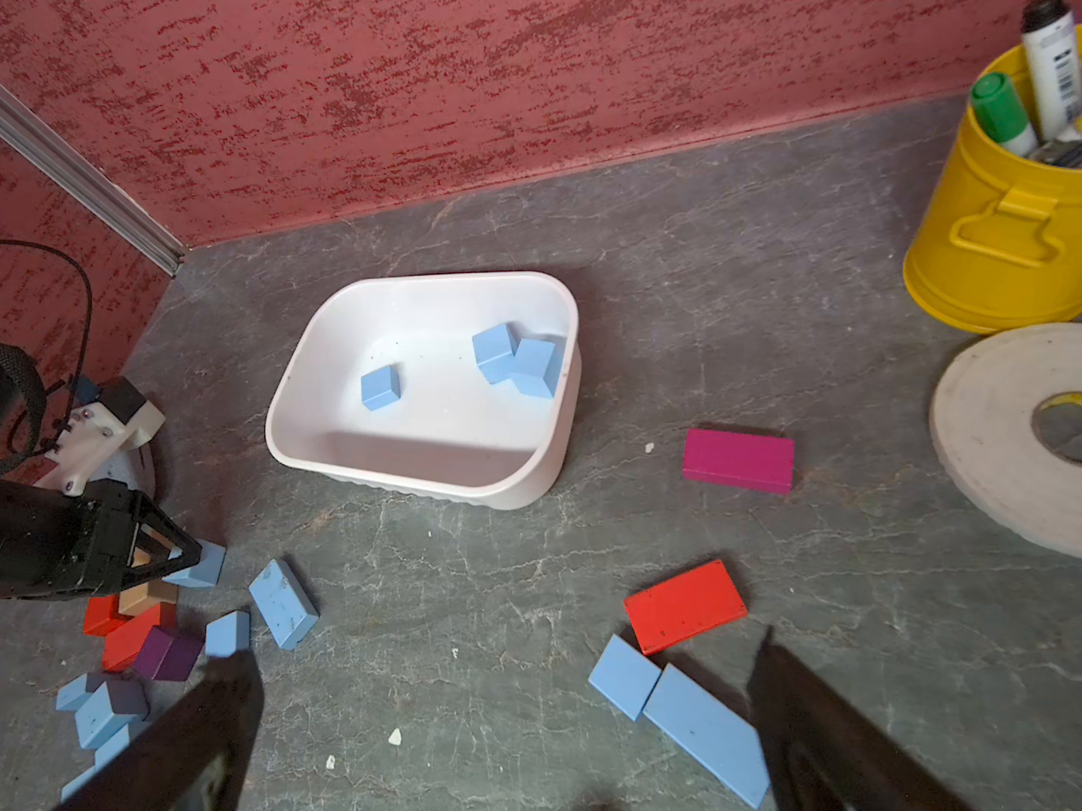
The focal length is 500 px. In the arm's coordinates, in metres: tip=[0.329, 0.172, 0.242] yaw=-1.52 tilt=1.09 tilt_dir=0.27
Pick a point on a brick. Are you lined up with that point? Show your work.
Brick: at (684, 709)
Where the gripper would land if it went straight down: (659, 730)
Error right in the picture: about 0.014 m
Error up in the picture: about 0.008 m
Picture right, in the arm's axes = (cos(yaw), sin(yaw)) = (cos(-1.52), sin(-1.52)) = (0.051, -0.999)
Picture up, in the arm's axes = (-sin(yaw), cos(yaw)) = (0.999, 0.051)
Move = error right * picture right + error up * picture up = 0.014 * (0.051, -0.999) + 0.008 * (0.999, 0.051) = (0.009, -0.014) m
New position = tip + move = (0.329, 0.172) + (0.009, -0.014) = (0.338, 0.158) m
Distance to move = sqrt(0.009^2 + (-0.014)^2) = 0.017 m
Lined up (within 0.02 m)? 0.017 < 0.02, so yes
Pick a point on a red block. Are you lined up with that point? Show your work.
Red block: at (689, 603)
Where the gripper would land if it went straight down: (659, 730)
Error right in the picture: about 0.026 m
Error up in the picture: about 0.057 m
Picture right, in the arm's axes = (cos(yaw), sin(yaw)) = (cos(-1.52), sin(-1.52)) = (0.051, -0.999)
Picture up, in the arm's axes = (-sin(yaw), cos(yaw)) = (0.999, 0.051)
Move = error right * picture right + error up * picture up = 0.026 * (0.051, -0.999) + 0.057 * (0.999, 0.051) = (0.058, -0.023) m
New position = tip + move = (0.329, 0.172) + (0.058, -0.023) = (0.387, 0.149) m
Distance to move = sqrt(0.058^2 + (-0.023)^2) = 0.062 m
Lined up (within 0.02 m)? 0.062 >= 0.02, so no
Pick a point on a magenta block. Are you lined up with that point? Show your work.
Magenta block: at (744, 460)
Where the gripper would land if it went straight down: (659, 730)
Error right in the picture: about 0.072 m
Error up in the picture: about 0.131 m
Picture right, in the arm's axes = (cos(yaw), sin(yaw)) = (cos(-1.52), sin(-1.52)) = (0.051, -0.999)
Picture up, in the arm's axes = (-sin(yaw), cos(yaw)) = (0.999, 0.051)
Move = error right * picture right + error up * picture up = 0.072 * (0.051, -0.999) + 0.131 * (0.999, 0.051) = (0.135, -0.065) m
New position = tip + move = (0.329, 0.172) + (0.135, -0.065) = (0.464, 0.107) m
Distance to move = sqrt(0.135^2 + (-0.065)^2) = 0.150 m
Lined up (within 0.02 m)? 0.150 >= 0.02, so no
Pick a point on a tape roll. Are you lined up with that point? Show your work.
Tape roll: at (1033, 486)
Where the gripper would land if it went straight down: (659, 730)
Error right in the picture: about 0.199 m
Error up in the picture: about 0.098 m
Picture right, in the arm's axes = (cos(yaw), sin(yaw)) = (cos(-1.52), sin(-1.52)) = (0.051, -0.999)
Picture up, in the arm's axes = (-sin(yaw), cos(yaw)) = (0.999, 0.051)
Move = error right * picture right + error up * picture up = 0.199 * (0.051, -0.999) + 0.098 * (0.999, 0.051) = (0.108, -0.194) m
New position = tip + move = (0.329, 0.172) + (0.108, -0.194) = (0.437, -0.022) m
Distance to move = sqrt(0.108^2 + (-0.194)^2) = 0.222 m
Lined up (within 0.02 m)? 0.222 >= 0.02, so no
